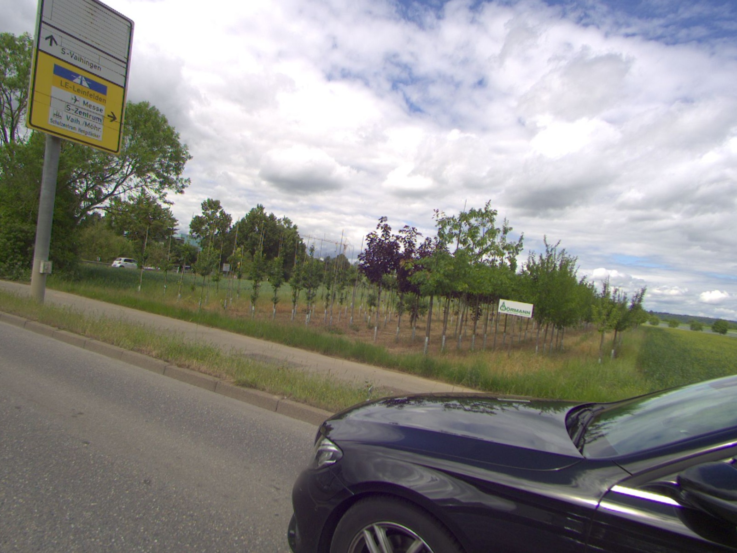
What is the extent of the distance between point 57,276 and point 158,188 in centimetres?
1140

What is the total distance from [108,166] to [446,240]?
19.6 metres

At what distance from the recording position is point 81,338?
284 inches

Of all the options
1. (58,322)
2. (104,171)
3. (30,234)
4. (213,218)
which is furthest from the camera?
(213,218)

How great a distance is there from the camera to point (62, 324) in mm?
7883

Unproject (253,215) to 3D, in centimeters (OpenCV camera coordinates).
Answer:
(-1663, -837, 6494)

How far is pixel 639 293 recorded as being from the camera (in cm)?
2346

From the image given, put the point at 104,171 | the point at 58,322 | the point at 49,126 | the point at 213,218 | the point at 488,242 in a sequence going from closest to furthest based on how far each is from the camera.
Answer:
1. the point at 58,322
2. the point at 49,126
3. the point at 488,242
4. the point at 104,171
5. the point at 213,218

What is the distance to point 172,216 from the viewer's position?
168ft

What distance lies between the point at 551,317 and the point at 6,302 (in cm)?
1953

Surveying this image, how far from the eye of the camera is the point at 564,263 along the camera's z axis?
20.4m

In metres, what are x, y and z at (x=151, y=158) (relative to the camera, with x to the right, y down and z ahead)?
(-12.45, -6.50, 25.65)

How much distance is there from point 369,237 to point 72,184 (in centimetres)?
1881

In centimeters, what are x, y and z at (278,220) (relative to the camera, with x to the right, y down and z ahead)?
(-1549, -931, 7821)

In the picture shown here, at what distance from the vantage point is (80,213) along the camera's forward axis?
89.7ft

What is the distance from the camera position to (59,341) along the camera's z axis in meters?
7.34

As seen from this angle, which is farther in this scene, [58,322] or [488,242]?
[488,242]

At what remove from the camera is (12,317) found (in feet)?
27.5

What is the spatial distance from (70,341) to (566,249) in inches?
799

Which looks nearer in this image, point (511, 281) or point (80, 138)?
point (80, 138)

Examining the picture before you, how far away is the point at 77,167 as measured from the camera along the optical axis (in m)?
21.9

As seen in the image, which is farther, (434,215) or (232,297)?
(232,297)

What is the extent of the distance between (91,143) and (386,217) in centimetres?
1039
